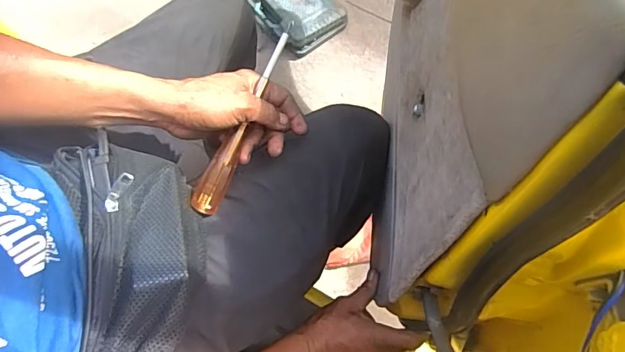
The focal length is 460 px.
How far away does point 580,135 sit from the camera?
213 mm

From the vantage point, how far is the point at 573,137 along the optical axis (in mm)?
215

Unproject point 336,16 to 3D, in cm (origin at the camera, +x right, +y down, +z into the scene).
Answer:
(5.8, -40.1, 116.1)

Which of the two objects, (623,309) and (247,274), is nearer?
(623,309)

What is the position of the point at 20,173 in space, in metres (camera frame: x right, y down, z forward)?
(-0.239, -0.002, 0.366)

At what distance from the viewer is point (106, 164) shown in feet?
1.324

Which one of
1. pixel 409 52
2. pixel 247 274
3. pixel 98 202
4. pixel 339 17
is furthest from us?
pixel 339 17

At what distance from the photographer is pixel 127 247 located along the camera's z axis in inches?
15.65

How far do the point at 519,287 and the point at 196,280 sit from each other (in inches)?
10.42

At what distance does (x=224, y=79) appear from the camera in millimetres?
442

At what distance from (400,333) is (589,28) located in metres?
0.412

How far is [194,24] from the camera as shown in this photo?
57.5 cm

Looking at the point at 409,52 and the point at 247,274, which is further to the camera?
the point at 409,52

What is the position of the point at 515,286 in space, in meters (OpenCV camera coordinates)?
(0.162, 0.088, 0.378)

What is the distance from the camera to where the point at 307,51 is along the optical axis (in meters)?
1.171

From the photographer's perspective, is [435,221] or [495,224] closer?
[495,224]

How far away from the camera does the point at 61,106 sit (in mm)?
399

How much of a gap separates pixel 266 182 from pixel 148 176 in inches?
4.77

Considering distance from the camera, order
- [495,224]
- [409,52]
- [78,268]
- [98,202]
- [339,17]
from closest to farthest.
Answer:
[495,224], [78,268], [98,202], [409,52], [339,17]

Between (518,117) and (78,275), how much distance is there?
0.327 metres

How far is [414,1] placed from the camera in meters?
0.539

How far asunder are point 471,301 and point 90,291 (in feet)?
0.980

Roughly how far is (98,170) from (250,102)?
0.151 metres
